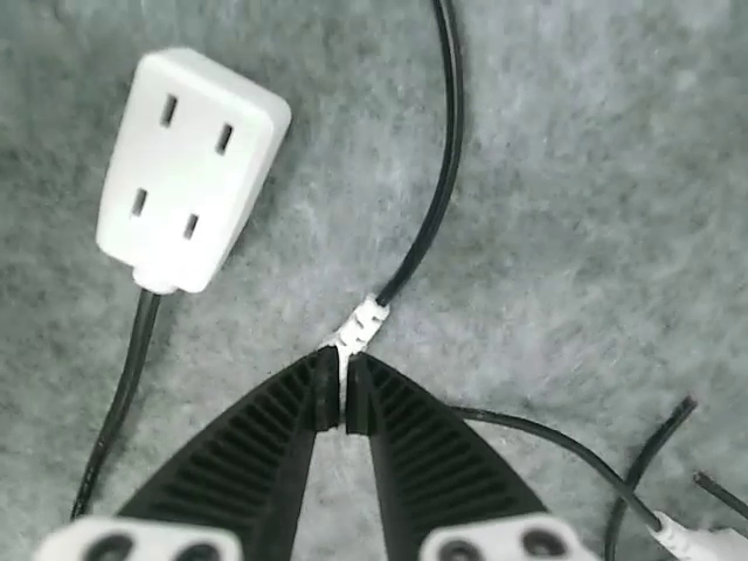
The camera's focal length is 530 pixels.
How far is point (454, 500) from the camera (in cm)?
8.4
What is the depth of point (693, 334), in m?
0.158
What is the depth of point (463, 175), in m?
0.138
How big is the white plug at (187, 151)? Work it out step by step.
Physical size ~ 5.7 cm
Edges: (133, 276), (225, 68)
Apparent size = sqrt((225 - 133)**2 + (276 - 68)**2) = 227 px
